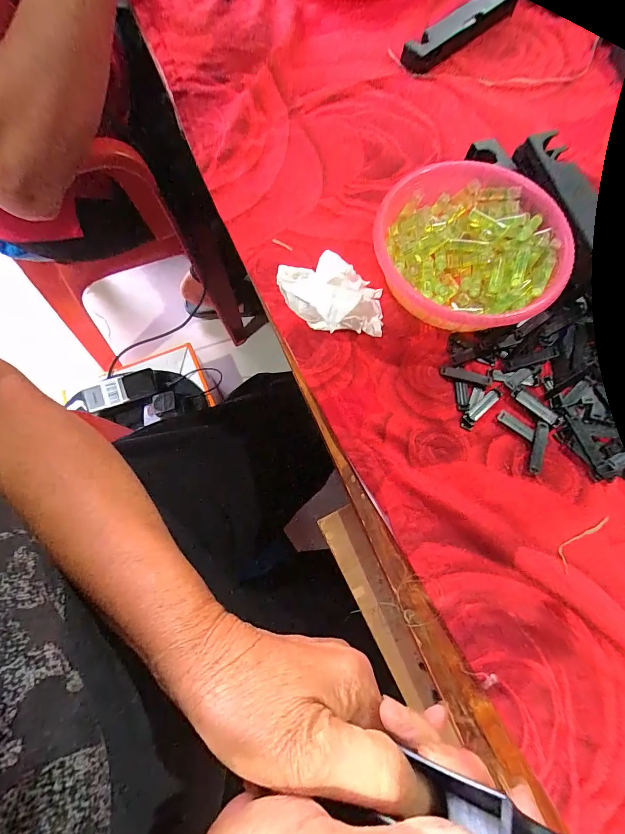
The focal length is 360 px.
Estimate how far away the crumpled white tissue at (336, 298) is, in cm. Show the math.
Opposite edges: (280, 291), (382, 291)
Actual size ≈ 9.0 cm
Apparent size = 382 − 280 = 102 px
Depth = focal length × actual size / apparent size = 360 × 9.0 / 102 = 31.8 cm
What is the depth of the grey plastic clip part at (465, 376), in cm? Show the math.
Opposite edges: (439, 370), (491, 382)
Actual size ≈ 4.9 cm
Apparent size = √((491 − 439)² + (382 − 370)²) = 53 px
Depth = focal length × actual size / apparent size = 360 × 4.9 / 53 = 33.3 cm
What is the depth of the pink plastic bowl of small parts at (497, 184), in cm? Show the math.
Opposite edges: (374, 248), (575, 248)
Actual size ≈ 19.0 cm
Apparent size = 575 − 374 = 201 px
Depth = focal length × actual size / apparent size = 360 × 19.0 / 201 = 34.0 cm
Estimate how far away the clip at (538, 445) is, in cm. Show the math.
Opposite edges: (543, 422), (532, 474)
Actual size ≈ 4.6 cm
Apparent size = √((543 − 532)² + (474 − 422)²) = 53 px
Depth = focal length × actual size / apparent size = 360 × 4.6 / 53 = 31.2 cm
